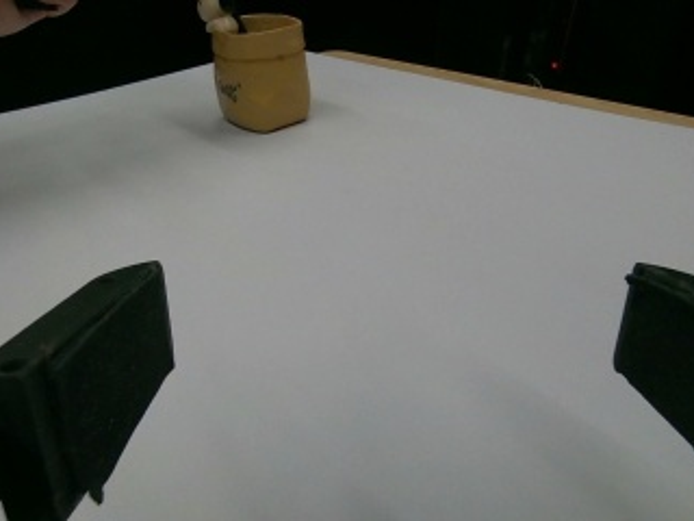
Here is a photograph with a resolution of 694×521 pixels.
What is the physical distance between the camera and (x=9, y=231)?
27.7 centimetres

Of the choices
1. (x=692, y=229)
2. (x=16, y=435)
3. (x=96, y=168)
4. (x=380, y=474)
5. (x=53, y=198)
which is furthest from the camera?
(x=96, y=168)

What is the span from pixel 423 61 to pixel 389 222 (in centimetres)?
134.2

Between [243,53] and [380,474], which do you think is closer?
[380,474]

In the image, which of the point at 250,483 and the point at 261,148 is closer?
the point at 250,483

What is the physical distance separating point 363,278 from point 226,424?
0.092 meters

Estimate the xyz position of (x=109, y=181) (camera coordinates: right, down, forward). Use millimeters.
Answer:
(-164, -55, 326)

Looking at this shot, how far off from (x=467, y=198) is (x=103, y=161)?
10.46 inches

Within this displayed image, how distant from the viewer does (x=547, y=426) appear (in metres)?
0.155

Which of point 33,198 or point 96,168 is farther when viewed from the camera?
point 96,168

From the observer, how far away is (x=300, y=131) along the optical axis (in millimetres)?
385

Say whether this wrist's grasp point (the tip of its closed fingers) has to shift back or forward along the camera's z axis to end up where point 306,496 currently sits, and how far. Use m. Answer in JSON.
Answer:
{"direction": "forward", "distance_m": 0.029}

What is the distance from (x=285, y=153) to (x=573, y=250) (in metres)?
0.210

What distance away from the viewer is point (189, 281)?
23.0 cm

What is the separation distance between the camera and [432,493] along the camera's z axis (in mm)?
139

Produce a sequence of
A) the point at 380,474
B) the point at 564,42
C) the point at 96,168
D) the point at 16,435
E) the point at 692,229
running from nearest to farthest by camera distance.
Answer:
the point at 16,435
the point at 380,474
the point at 692,229
the point at 96,168
the point at 564,42

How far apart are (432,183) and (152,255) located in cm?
17.2

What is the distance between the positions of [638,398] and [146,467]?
167 mm

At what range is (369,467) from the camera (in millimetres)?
147

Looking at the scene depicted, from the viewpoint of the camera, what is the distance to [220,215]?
27.9cm

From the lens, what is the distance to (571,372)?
17.2 cm

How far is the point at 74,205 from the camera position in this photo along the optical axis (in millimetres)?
299

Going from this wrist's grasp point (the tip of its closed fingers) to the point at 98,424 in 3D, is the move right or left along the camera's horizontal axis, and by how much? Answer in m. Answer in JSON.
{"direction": "left", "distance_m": 0.044}

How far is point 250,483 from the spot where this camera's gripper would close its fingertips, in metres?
0.081

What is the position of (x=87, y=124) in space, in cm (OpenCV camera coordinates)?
(-23.1, -12.1, 41.9)

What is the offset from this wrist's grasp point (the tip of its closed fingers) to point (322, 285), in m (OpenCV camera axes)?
(-0.021, 0.005, 0.109)

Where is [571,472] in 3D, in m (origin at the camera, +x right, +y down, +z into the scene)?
(0.068, 0.064, 0.142)
